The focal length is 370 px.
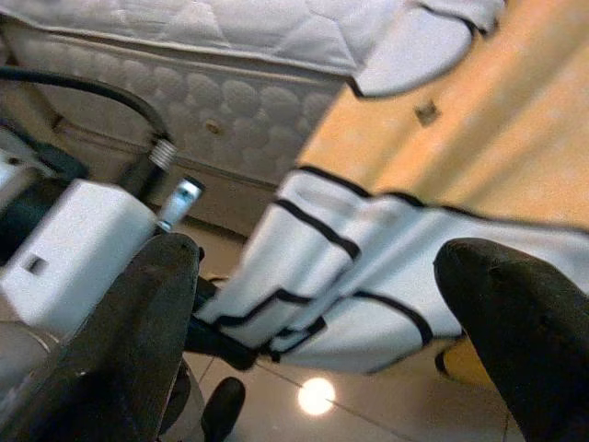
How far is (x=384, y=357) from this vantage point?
0.693ft

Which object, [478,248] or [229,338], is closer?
[478,248]

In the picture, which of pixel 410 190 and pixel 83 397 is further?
pixel 410 190

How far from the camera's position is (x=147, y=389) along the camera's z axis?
0.068m

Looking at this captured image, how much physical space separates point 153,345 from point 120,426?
0.014m

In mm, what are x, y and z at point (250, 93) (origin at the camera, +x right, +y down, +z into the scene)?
(-63, -182, 538)

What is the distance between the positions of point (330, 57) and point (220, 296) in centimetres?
34.2

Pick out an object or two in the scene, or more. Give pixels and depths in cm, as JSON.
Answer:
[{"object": "hanging cloth", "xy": [350, 276], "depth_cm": 20.8}]

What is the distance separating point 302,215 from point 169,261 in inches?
5.14

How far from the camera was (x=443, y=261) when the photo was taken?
0.328ft

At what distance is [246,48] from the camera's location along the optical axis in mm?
486

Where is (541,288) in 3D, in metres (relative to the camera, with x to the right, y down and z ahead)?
(0.045, 0.013, 0.068)

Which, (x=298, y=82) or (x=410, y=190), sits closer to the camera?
(x=410, y=190)

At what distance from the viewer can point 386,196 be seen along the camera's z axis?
212mm

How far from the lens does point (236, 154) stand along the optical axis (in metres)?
0.673

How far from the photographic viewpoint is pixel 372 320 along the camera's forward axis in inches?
8.00

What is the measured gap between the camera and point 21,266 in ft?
0.392
